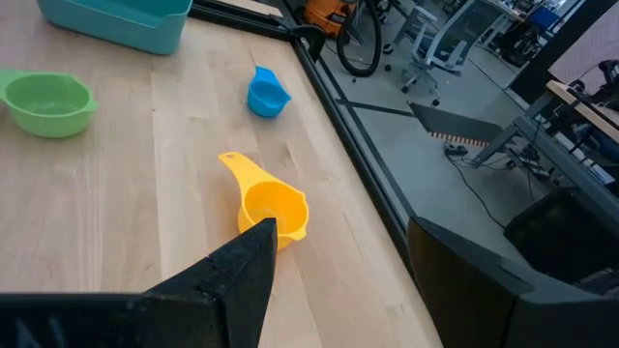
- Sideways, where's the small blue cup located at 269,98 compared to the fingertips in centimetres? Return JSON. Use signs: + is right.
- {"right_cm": -7.8}
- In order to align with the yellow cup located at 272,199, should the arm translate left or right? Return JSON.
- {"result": "left"}
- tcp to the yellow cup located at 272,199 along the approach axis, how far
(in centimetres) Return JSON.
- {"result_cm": 23.0}
